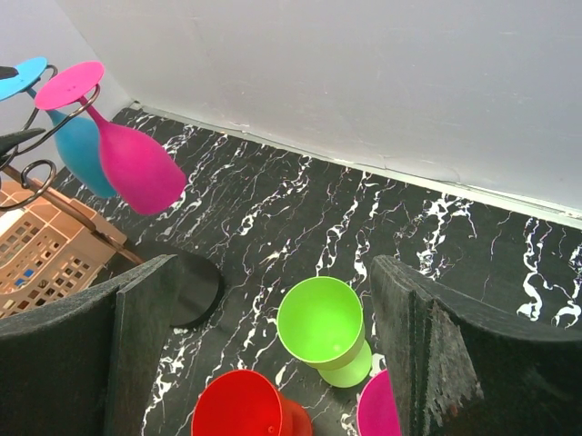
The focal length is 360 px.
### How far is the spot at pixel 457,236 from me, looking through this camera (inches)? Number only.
20.6

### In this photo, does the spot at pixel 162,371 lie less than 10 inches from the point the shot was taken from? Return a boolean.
False

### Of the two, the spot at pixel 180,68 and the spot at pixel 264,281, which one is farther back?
spot at pixel 180,68

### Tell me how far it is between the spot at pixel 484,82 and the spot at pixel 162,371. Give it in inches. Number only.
23.2

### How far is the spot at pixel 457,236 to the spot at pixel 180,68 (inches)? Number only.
24.9

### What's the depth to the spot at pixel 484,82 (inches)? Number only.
17.3

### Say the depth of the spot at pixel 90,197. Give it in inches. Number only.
31.1

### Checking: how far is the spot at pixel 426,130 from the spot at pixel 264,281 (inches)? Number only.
13.4

